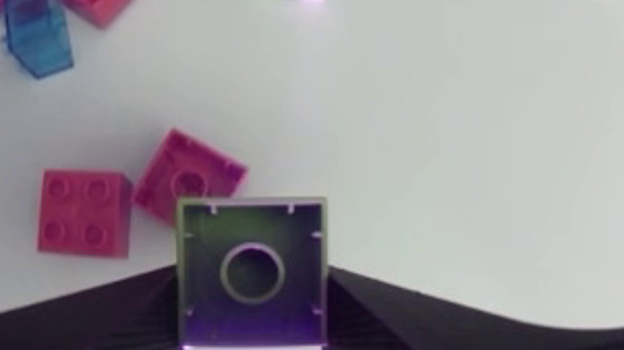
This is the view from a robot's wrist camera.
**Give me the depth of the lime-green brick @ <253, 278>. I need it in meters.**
0.095 m, roughly.

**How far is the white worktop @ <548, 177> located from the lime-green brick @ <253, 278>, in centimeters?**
My estimate is 17.1 cm.

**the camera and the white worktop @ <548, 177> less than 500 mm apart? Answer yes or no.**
Yes

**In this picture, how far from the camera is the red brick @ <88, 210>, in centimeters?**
Estimated at 15.6 cm.

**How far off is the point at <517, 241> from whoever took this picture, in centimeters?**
19.9 cm, roughly.

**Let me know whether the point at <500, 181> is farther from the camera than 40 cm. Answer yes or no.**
No

